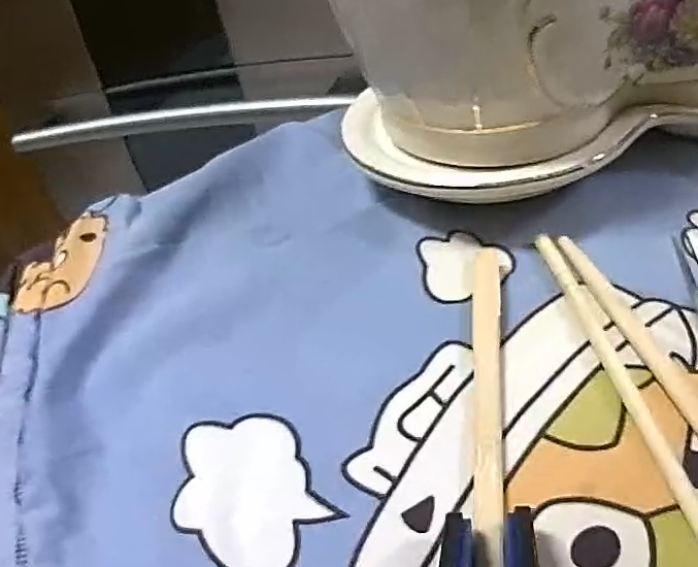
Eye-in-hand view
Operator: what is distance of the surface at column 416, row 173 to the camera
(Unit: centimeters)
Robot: 18.5 centimeters
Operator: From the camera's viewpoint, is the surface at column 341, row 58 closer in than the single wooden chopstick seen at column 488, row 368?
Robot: No
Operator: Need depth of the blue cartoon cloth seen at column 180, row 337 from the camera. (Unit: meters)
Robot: 0.183 meters
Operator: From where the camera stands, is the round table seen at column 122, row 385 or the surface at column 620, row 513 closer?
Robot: The surface at column 620, row 513
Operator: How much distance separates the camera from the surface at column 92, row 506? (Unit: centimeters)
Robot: 14.6 centimeters
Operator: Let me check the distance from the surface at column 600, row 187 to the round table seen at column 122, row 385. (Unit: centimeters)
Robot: 16.1 centimeters
